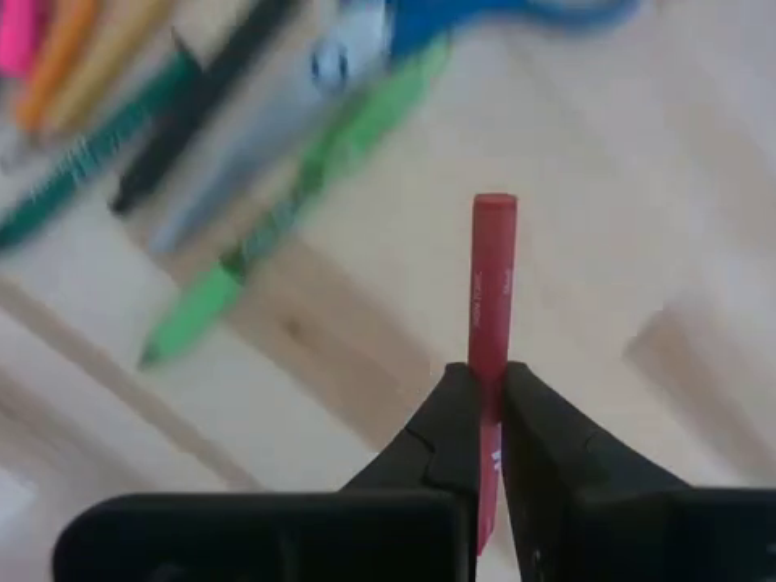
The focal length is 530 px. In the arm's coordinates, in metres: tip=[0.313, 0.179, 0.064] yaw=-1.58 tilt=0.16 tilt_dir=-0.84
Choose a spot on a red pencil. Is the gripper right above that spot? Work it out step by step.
Red pencil: at (490, 307)
Where the gripper would land: (435, 293)
Error right in the picture: about 0.000 m
Error up in the picture: about 0.018 m, after correcting for the viewing angle (in raw pixels, the point is below the landing spot)
Picture right, in the arm's axes = (cos(yaw), sin(yaw)) = (cos(-1.58), sin(-1.58)) = (-0.009, -1.000)
Picture up, in the arm's axes = (-sin(yaw), cos(yaw)) = (1.000, -0.009)
Move = error right * picture right + error up * picture up = 0.000 * (-0.009, -1.000) + 0.018 * (1.000, -0.009) = (0.018, 0.000) m
Goal = tip + move = (0.313, 0.179) + (0.018, 0.000) = (0.331, 0.179) m
Distance to move = sqrt(0.018^2 + 0.000^2) = 0.018 m
Lined up (within 0.02 m)? 0.018 < 0.02, so yes
